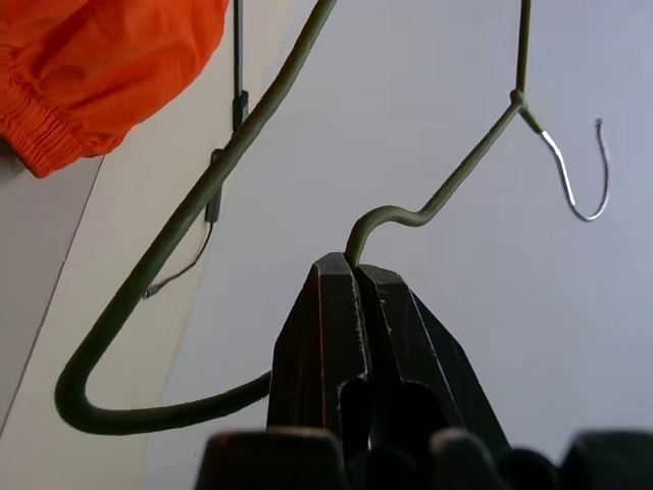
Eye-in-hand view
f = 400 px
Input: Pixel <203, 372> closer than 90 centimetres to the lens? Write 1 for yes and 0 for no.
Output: 1
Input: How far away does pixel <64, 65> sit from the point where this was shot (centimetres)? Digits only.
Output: 18.4
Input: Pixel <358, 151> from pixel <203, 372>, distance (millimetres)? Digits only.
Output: 419
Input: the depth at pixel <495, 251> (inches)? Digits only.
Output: 23.6
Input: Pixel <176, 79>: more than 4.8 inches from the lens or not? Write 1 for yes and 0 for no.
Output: 1
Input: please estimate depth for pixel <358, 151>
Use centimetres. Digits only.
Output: 66.1
